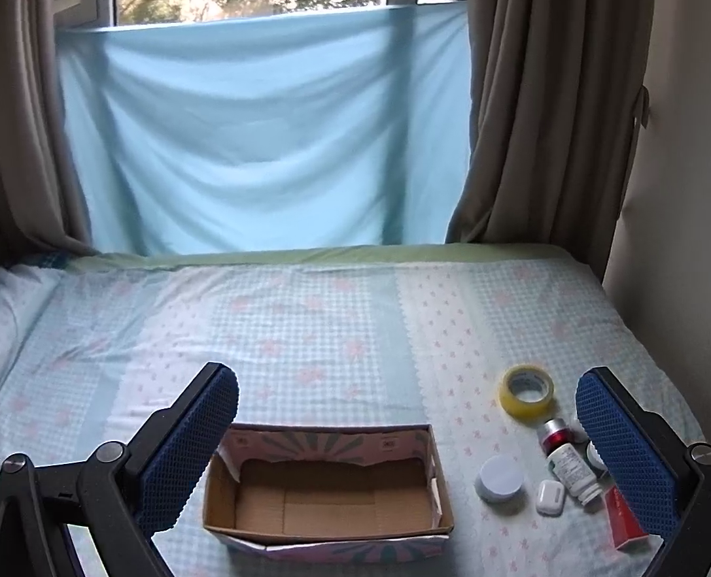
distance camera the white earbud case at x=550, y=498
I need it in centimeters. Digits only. 50.4
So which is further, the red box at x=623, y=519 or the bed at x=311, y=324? bed
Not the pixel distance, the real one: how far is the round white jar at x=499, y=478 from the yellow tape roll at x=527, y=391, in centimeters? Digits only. 21.3
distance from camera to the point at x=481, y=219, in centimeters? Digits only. 106.1
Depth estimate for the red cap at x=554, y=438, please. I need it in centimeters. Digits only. 56.2
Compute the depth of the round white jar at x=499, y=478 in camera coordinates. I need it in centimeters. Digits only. 52.4
